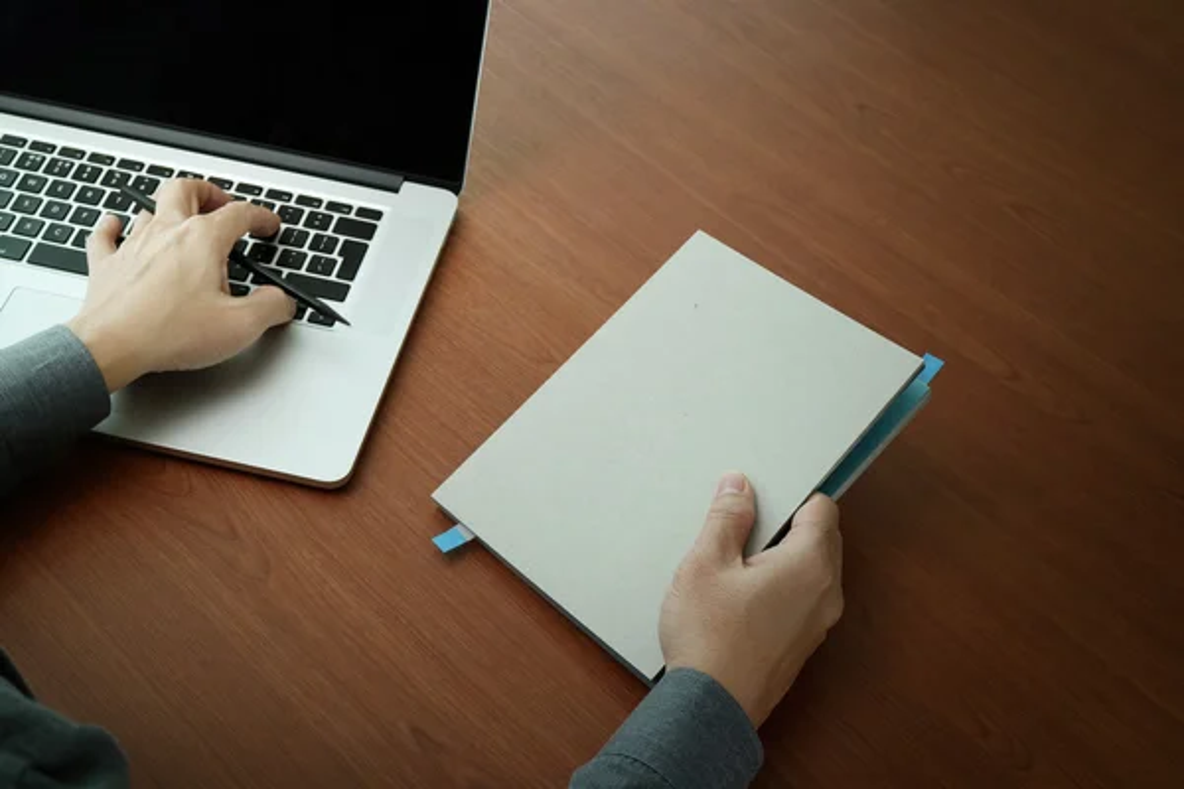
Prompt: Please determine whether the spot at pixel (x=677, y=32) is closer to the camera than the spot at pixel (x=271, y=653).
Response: No.

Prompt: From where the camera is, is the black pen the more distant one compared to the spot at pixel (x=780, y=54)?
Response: No.

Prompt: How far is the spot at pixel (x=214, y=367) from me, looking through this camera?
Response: Roughly 32.8 in from the viewpoint.

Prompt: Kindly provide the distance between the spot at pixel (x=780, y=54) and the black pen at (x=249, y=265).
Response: Around 15.9 in.

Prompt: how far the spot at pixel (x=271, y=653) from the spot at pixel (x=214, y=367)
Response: Roughly 6.6 in.

